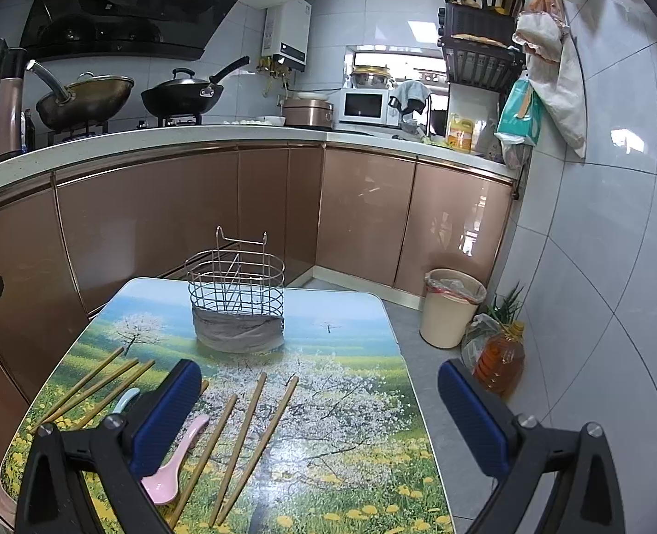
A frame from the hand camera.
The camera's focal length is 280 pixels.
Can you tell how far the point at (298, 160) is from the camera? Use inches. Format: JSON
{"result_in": 43.8}

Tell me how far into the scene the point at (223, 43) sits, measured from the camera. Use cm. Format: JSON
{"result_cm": 107.8}

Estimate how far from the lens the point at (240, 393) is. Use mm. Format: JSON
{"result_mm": 346}

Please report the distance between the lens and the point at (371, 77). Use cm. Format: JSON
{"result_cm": 152.2}

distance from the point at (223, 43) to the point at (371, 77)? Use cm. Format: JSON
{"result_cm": 94.0}

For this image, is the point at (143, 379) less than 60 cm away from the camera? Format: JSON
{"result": true}

